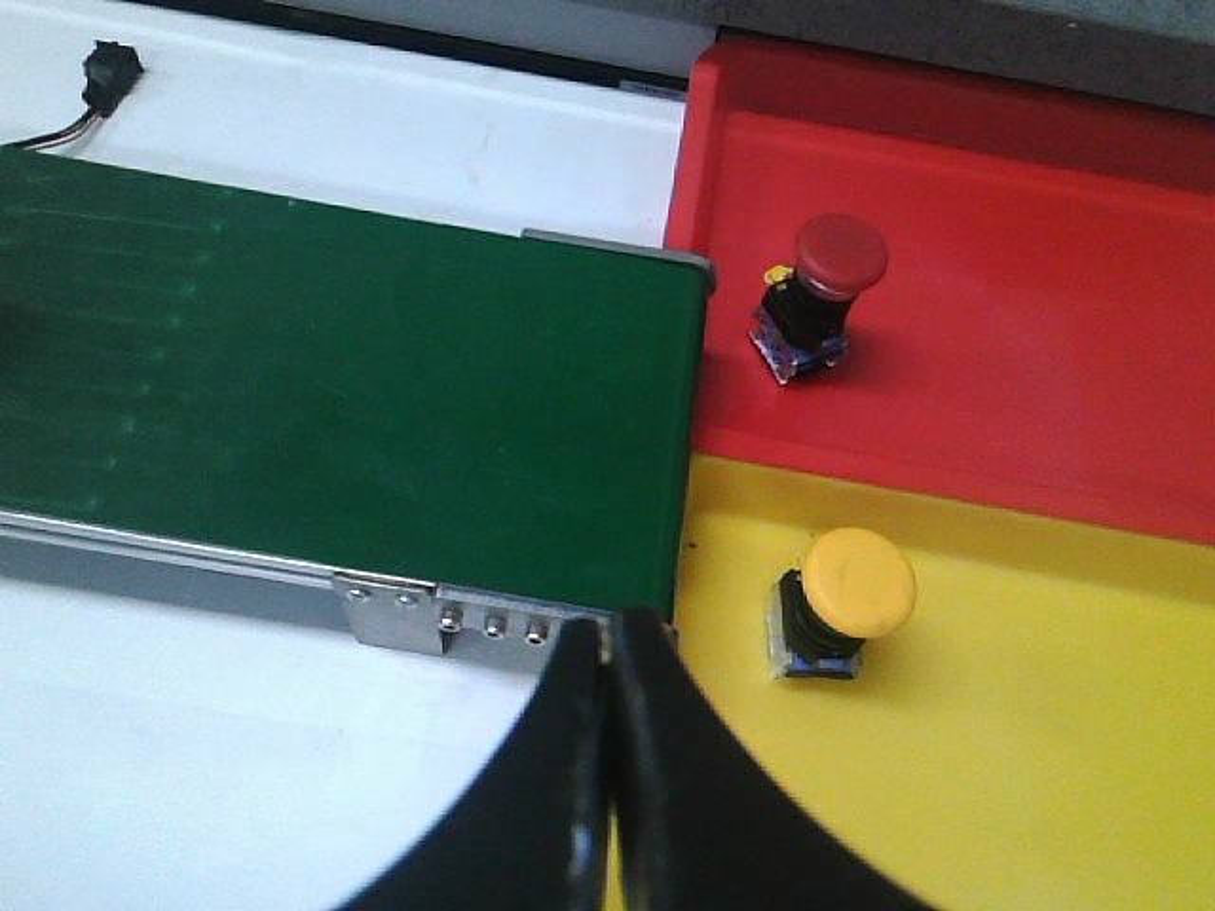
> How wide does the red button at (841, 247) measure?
approximately 4cm
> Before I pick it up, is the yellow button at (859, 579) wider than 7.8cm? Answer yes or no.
no
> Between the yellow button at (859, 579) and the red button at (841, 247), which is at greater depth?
the red button
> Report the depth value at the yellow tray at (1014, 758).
approximately 36cm
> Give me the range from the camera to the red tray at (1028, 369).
approximately 45cm
